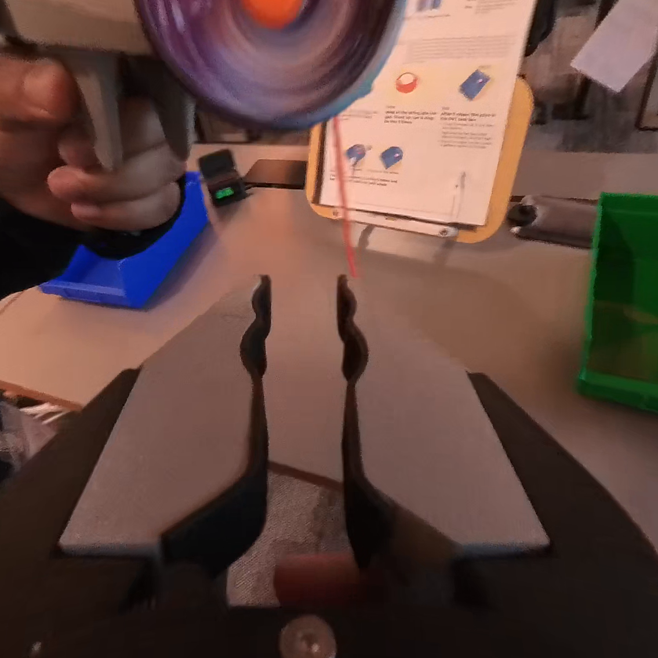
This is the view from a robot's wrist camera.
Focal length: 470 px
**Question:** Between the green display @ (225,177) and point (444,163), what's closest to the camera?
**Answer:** Point (444,163).

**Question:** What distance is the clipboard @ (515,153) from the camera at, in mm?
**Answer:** 676 millimetres.

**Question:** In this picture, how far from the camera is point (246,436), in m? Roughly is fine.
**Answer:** 0.08 metres.

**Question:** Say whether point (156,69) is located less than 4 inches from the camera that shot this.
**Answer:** Nope.

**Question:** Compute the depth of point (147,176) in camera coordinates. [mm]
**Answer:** 202 millimetres.

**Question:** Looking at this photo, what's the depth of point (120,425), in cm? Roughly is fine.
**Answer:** 8 centimetres.

